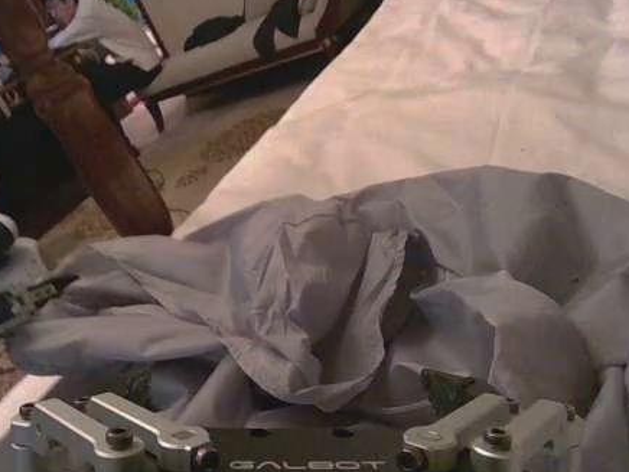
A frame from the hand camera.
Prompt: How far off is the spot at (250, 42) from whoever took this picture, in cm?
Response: Around 337.2 centimeters.

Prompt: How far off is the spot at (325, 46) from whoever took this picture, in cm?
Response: Around 315.3 centimeters.

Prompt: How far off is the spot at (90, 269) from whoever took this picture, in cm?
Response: Around 53.1 centimeters.

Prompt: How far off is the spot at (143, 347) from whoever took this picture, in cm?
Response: Around 39.4 centimeters.

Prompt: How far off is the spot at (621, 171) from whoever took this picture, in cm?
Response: Around 50.3 centimeters.

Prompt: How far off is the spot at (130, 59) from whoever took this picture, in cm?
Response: Around 364.1 centimeters.

